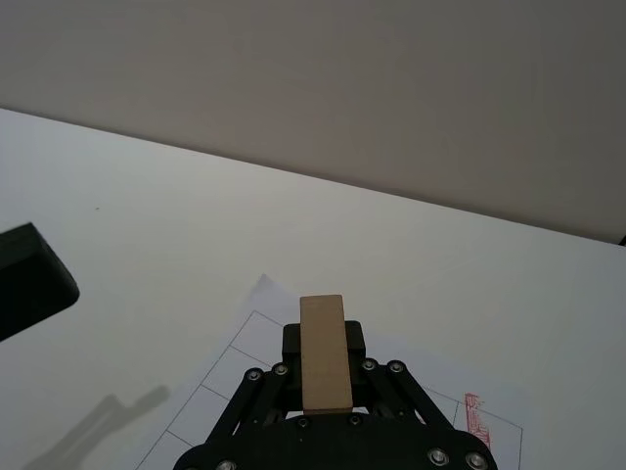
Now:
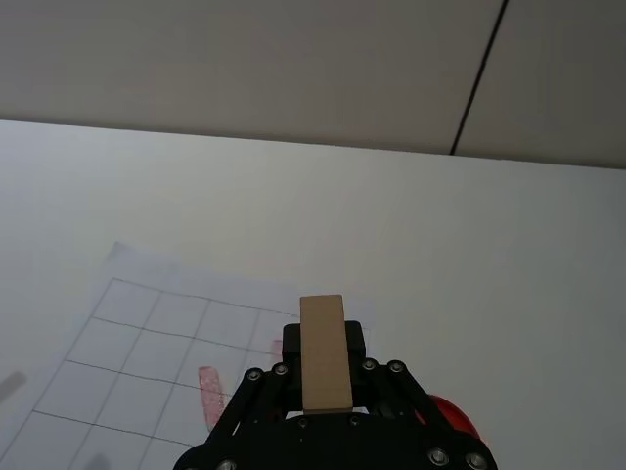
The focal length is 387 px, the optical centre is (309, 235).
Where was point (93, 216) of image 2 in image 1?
[242, 245]
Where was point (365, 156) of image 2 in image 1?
[524, 231]
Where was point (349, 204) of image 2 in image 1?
[506, 281]
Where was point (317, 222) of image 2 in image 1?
[468, 294]
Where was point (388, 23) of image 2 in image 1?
[586, 96]
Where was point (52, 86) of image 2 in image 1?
[225, 122]
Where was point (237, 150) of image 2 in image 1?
[385, 204]
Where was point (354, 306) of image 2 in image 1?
[511, 402]
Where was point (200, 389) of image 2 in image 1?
hidden
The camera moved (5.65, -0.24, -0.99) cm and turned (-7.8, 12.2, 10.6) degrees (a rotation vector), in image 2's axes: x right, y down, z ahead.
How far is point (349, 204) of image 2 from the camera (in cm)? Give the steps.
In image 1: (506, 281)
Lens distortion: small
Without the rotation = (506, 281) rotated by (7.8, -12.2, -10.6) degrees = (411, 200)
Shift in x = 411 - 349 = 62 px
Pixels from centre = 411 - 309 = 102 px
Depth = (focal length × move right - pixels from centre × move ahead) / shift = (387 × 5.65 - 102 × (-0.99)) / 62 = (2186.55 - (-100.98)) / 62 = 2287.53 / 62 = 36.9 cm
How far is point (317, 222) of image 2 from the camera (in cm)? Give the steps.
In image 1: (468, 294)
Lens distortion: small
Without the rotation = (468, 294) rotated by (7.8, -12.2, -10.6) degrees = (381, 218)
Shift in x = 381 - 317 = 64 px
Pixels from centre = 381 - 309 = 72 px
Depth = (focal length × move right - pixels from centre × move ahead) / shift = (387 × 5.65 - 72 × (-0.99)) / 64 = (2186.55 - (-71.28)) / 64 = 2257.83 / 64 = 35.3 cm
